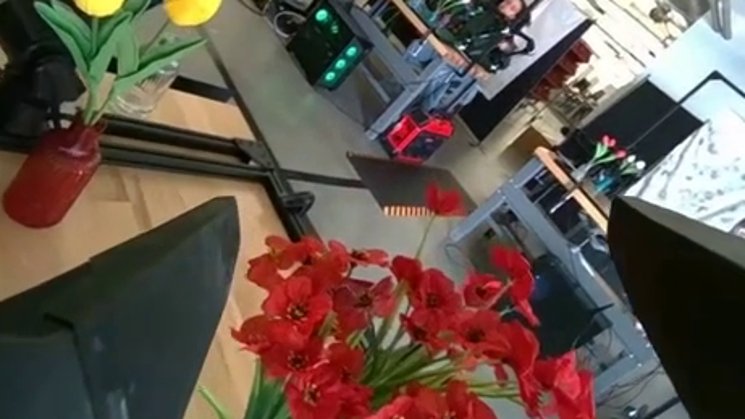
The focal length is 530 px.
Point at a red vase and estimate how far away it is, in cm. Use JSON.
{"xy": [50, 177], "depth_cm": 49.4}
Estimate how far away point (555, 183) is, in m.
3.234
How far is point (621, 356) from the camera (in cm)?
283.1
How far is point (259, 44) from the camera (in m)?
3.633
